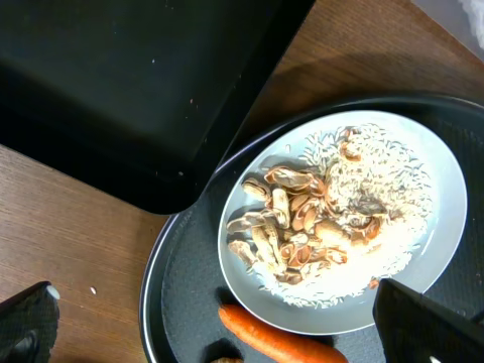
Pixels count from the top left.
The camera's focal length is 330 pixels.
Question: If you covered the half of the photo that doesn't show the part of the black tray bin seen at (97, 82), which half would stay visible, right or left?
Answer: Left.

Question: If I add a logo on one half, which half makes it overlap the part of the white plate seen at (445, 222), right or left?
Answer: Right.

